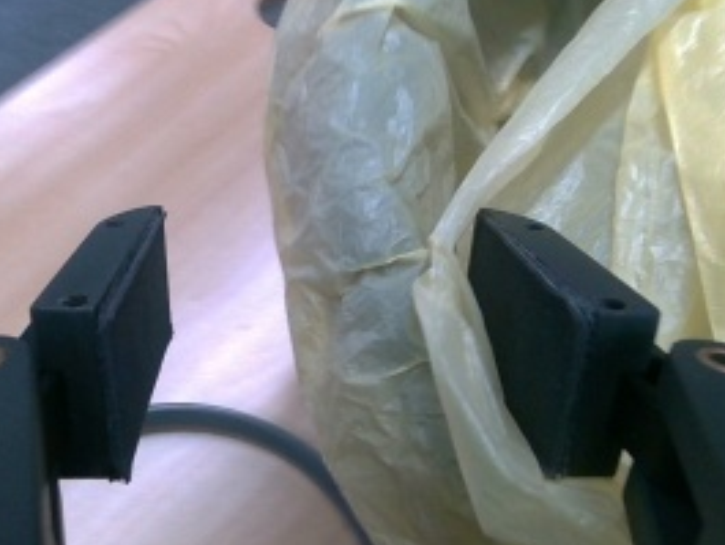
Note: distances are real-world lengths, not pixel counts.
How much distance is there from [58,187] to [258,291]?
0.517 ft

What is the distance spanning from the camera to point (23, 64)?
113.8 cm

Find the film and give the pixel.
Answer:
[447,316]

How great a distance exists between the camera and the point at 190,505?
32.4cm

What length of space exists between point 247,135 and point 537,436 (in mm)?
371

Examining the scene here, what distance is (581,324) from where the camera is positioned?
0.270 ft

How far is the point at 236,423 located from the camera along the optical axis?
0.346m

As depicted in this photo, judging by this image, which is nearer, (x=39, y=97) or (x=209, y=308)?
(x=209, y=308)

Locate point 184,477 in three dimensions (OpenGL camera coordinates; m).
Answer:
(-0.102, -0.118, -0.329)

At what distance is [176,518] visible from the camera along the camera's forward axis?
1.051 ft

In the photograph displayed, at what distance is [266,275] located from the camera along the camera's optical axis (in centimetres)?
38.6

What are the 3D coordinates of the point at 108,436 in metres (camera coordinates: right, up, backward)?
(-0.036, -0.023, -0.079)

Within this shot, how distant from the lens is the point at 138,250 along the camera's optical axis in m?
0.092

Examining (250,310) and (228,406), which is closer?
(228,406)

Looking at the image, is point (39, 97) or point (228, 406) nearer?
point (228, 406)

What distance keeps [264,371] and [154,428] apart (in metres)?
0.073

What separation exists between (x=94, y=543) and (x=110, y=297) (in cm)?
29.3

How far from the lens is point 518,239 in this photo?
102 mm
